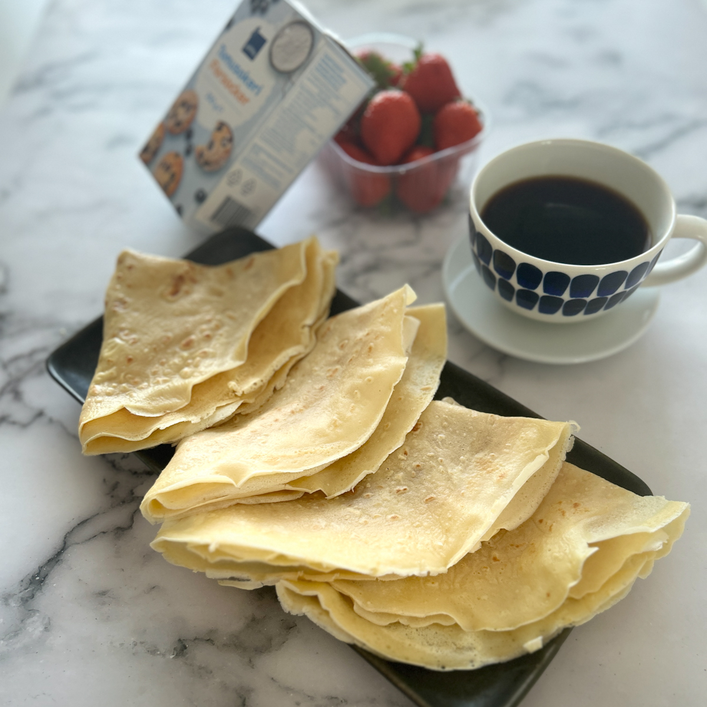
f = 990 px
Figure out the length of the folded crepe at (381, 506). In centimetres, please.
19.4
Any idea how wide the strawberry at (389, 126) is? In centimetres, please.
3.7
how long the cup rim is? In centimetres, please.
10.8
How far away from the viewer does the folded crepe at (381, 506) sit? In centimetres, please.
47.3
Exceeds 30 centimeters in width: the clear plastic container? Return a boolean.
False
